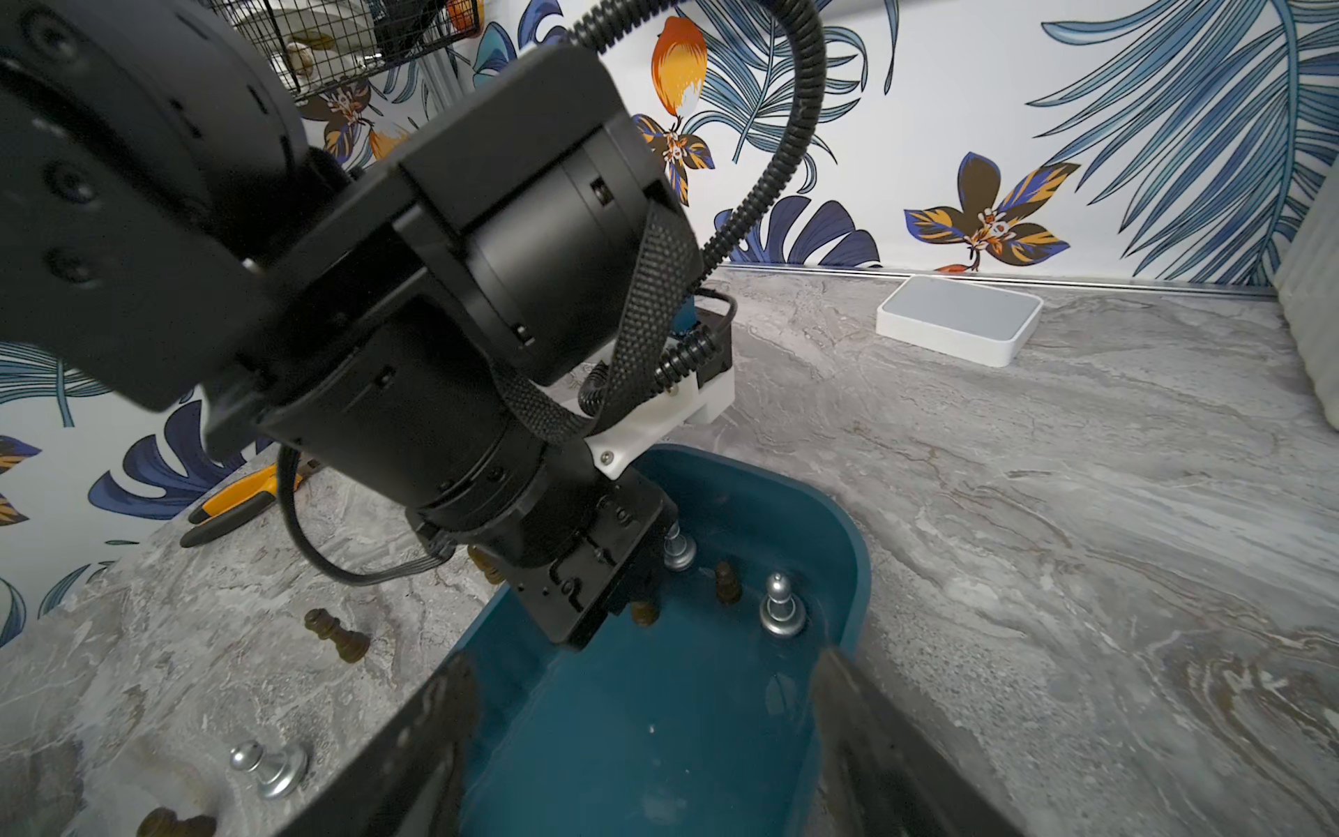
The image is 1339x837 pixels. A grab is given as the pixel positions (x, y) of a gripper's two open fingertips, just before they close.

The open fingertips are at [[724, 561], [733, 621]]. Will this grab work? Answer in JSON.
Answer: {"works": true}

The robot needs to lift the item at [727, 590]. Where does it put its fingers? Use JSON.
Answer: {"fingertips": [[730, 622], [733, 561]]}

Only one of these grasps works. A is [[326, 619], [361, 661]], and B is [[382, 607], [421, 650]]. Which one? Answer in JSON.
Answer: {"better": "A", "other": "misses"}

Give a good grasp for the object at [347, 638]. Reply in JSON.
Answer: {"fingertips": [[304, 659], [378, 617]]}

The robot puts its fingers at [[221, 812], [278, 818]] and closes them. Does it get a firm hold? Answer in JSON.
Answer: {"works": false, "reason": "slips"}

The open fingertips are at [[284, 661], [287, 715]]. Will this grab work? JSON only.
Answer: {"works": false, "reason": "misses"}

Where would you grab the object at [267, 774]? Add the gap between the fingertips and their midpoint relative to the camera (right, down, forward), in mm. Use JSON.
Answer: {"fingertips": [[275, 736], [280, 804]], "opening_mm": 42, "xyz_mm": [-212, 192, 267]}

